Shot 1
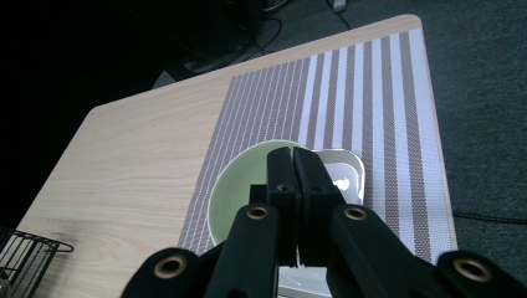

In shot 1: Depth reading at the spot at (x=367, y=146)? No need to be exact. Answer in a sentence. The spot at (x=367, y=146) sits 295 mm from the camera.
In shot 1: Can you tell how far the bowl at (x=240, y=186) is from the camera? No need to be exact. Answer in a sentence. The bowl at (x=240, y=186) is at a depth of 289 mm.
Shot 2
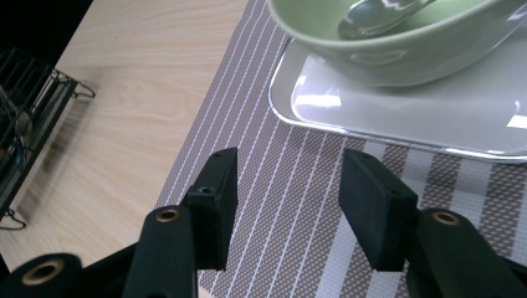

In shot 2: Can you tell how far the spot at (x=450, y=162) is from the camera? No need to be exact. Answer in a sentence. Measured from the camera, the spot at (x=450, y=162) is 127 mm away.
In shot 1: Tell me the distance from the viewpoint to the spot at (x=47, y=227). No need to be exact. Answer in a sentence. In camera coordinates, the spot at (x=47, y=227) has a depth of 536 mm.
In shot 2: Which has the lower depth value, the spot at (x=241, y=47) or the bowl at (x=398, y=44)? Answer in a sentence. Looking at the spot at (x=241, y=47) and the bowl at (x=398, y=44), the camera sits closer to the bowl at (x=398, y=44).
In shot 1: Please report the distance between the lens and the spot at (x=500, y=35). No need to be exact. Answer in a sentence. The spot at (x=500, y=35) has a depth from the camera of 934 mm.
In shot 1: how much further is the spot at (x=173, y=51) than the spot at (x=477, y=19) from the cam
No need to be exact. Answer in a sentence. How much farther the spot at (x=173, y=51) is than the spot at (x=477, y=19) from the camera: 600 mm.
